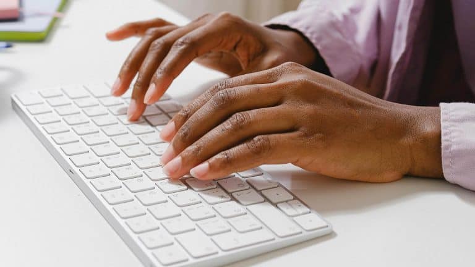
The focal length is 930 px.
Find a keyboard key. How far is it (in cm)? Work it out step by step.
Position in the image: (241, 239)
Endpoints: (214, 242), (273, 235)
Size in the image = √((273 − 214)² + (242 − 235)²) = 59 px
Physical size ≈ 3.3 cm
Distance from the camera = focal length × physical size ÷ size in the image = 930 × 3.3 ÷ 59 = 52.0 cm
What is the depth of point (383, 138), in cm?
61.1
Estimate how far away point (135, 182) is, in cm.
57.5
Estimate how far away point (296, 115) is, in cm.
60.2
